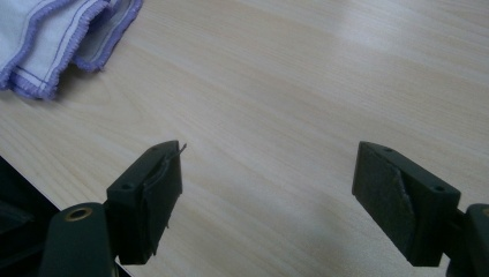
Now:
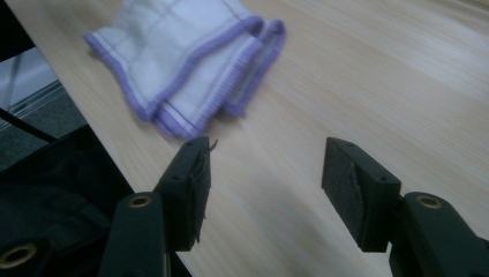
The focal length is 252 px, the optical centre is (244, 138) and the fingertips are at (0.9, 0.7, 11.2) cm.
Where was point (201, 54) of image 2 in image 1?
[41, 17]
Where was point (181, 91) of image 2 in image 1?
[32, 56]
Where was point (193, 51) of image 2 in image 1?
[32, 15]
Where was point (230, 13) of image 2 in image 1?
out of view
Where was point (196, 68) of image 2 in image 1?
[41, 32]
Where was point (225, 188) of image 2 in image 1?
[91, 133]
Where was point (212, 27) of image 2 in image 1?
out of view
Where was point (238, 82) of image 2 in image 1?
[83, 38]
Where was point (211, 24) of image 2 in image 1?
out of view
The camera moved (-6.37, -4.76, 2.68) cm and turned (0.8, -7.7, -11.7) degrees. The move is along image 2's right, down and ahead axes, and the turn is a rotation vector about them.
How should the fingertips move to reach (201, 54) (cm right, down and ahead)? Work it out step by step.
Same point in image 1: (41, 17)
Lens distortion: small
Corrected for the turn = (41, 17) rotated by (-0.8, 7.7, 11.7) degrees = (117, -1)
Disparity in x = 117 - 201 = -84 px
Pixels from centre = 117 - 244 = -127 px
Depth = (focal length · move right - pixels from centre · move ahead) / disparity = (252 · (-6.37) - (-127) · 2.68) / (-84) = (-1605.24 - (-340.36)) / (-84) = -1264.88 / (-84) = 15.1 cm
Right of the camera = (x - centre x) · depth / focal length = (201 - 244) · 15.1 / 252 = -2.6 cm
Down from the camera = (y - centre y) · depth / focal length = (54 - 138) · 15.1 / 252 = -5.0 cm
Offset = (right, down, depth) - fingertips = (-2.6, -5.0, 15.1) - (0.9, 0.7, 11.2) = (-3.5, -5.7, 3.9) cm
Between the fingers? no
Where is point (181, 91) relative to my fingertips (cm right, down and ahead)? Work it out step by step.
Same point in image 1: (32, 56)
Lens distortion: small
Corrected for the turn = (32, 56) rotated by (-0.8, 7.7, 11.7) degrees = (103, 33)
Disparity in x = 103 - 181 = -78 px
Pixels from centre = 103 - 244 = -141 px
Depth = (focal length · move right - pixels from centre · move ahead) / disparity = (252 · (-6.37) - (-141) · 2.68) / (-78) = (-1605.24 - (-377.88)) / (-78) = -1227.36 / (-78) = 15.7 cm
Right of the camera = (x - centre x) · depth / focal length = (181 - 244) · 15.7 / 252 = -3.9 cm
Down from the camera = (y - centre y) · depth / focal length = (91 - 138) · 15.7 / 252 = -2.9 cm
Offset = (right, down, depth) - fingertips = (-3.9, -2.9, 15.7) - (0.9, 0.7, 11.2) = (-4.8, -3.6, 4.5) cm
Between the fingers? no
